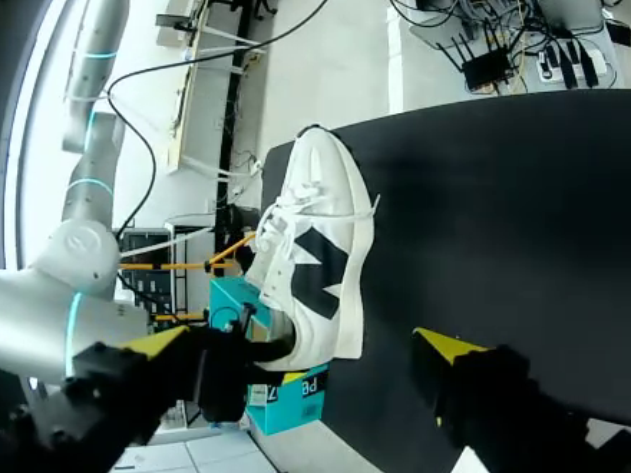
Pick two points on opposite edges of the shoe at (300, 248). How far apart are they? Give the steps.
Real size ≈ 12.5 cm
Endpoints: (254, 244), (365, 255)
Size in pixels = sqrt((365 - 254)^2 + (255 - 244)^2) = 112 px
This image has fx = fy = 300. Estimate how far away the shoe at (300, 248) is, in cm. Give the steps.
Depth = focal length * real size / size in pixels = 300 * 12.5 / 112 = 33.5 cm
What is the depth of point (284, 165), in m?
0.830
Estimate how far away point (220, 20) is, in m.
3.038
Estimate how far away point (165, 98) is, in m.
2.929
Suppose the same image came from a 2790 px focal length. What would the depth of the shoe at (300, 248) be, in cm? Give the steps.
Depth = focal length * real size / size in pixels = 2790 * 12.5 / 112 = 311.4 cm
